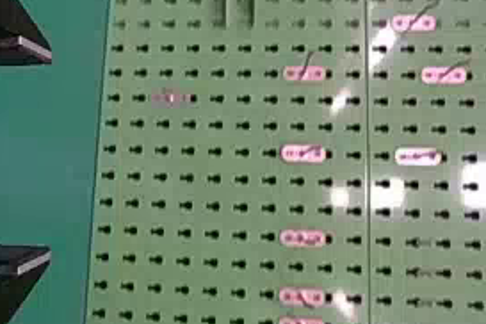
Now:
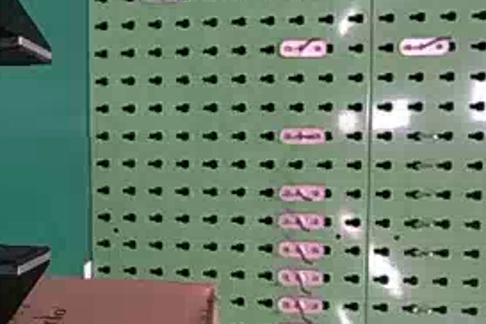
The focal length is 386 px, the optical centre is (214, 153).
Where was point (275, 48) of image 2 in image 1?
[276, 152]
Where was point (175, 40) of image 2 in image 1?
[181, 139]
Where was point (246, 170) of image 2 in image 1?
[246, 270]
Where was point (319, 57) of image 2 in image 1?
[319, 163]
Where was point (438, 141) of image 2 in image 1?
[436, 248]
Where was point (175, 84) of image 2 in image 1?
[179, 182]
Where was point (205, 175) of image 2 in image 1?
[205, 274]
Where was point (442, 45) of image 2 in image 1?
[435, 156]
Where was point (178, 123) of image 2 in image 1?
[181, 220]
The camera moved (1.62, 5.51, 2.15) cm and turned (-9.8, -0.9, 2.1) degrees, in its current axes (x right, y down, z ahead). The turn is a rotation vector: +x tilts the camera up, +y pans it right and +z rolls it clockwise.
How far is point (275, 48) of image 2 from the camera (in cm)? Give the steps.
Same point in image 1: (276, 152)
Lens distortion: small
With the camera's turn undone = (276, 152) rotated by (9.8, 0.9, -2.1) degrees = (282, 83)
Disparity in y = 83 - 48 = 35 px
Pixels from centre = 83 - 153 = -70 px
Depth = (focal length * move down - pixels from centre * move ahead) / disparity = (386 * 5.51 - (-70) * 2.15) / 35 = (2126.86 - (-150.5)) / 35 = 2277.36 / 35 = 65.1 cm
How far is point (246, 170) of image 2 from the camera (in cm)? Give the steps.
Same point in image 1: (246, 270)
Lens distortion: small
With the camera's turn undone = (246, 270) rotated by (9.8, 0.9, -2.1) degrees = (254, 200)
Disparity in y = 200 - 170 = 30 px
Pixels from centre = 200 - 153 = 47 px
Depth = (focal length * move down - pixels from centre * move ahead) / disparity = (386 * 5.51 - 47 * 2.15) / 30 = (2126.86 - 101.05) / 30 = 2025.81 / 30 = 67.5 cm
